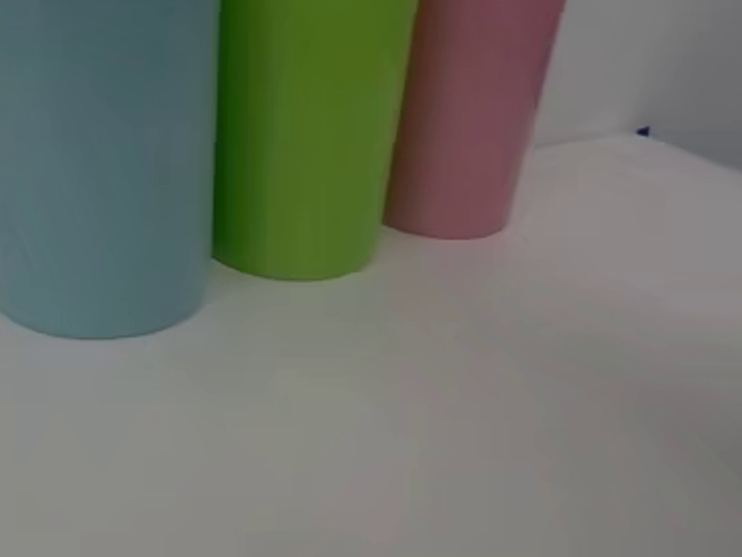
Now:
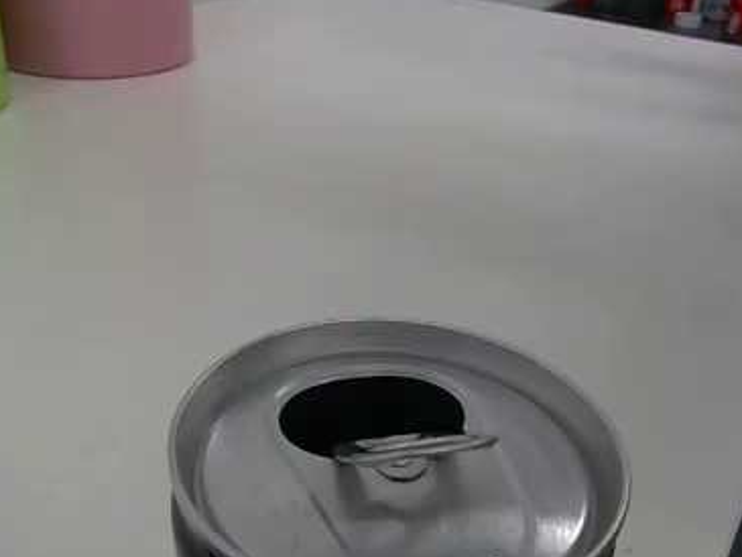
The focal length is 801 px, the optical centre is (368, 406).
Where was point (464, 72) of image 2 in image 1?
[733, 270]
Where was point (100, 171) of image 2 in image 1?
[448, 336]
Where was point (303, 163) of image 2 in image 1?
[595, 355]
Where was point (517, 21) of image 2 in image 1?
out of view
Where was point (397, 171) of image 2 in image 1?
[668, 377]
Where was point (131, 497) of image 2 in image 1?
out of view
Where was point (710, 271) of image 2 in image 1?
out of view
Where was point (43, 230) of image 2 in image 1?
[414, 388]
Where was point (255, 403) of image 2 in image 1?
out of view
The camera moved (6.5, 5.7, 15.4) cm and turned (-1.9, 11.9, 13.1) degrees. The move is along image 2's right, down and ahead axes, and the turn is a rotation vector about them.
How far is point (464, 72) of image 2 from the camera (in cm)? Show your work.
In image 1: (733, 270)
Lens distortion: small
Without the rotation = (733, 270) rotated by (1.9, -11.9, -13.1) degrees = (510, 196)
Shift in y = 196 - 72 = 124 px
Pixels from centre = 196 - 406 = -210 px
Depth = (focal length · move down - pixels from centre · move ahead) / shift = (801 · 5.7 - (-210) · 15.4) / 124 = (4565.7 - (-3234)) / 124 = 7799.7 / 124 = 62.9 cm
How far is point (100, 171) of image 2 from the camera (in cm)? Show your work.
In image 1: (448, 336)
Lens distortion: small
Without the rotation = (448, 336) rotated by (1.9, -11.9, -13.1) degrees = (261, 312)
Shift in x = 261 - 100 = 161 px
Pixels from centre = 261 - 368 = -107 px
Depth = (focal length · move right - pixels from centre · move ahead) / shift = (801 · 6.5 - (-107) · 15.4) / 161 = (5206.5 - (-1647.8)) / 161 = 6854.3 / 161 = 42.6 cm
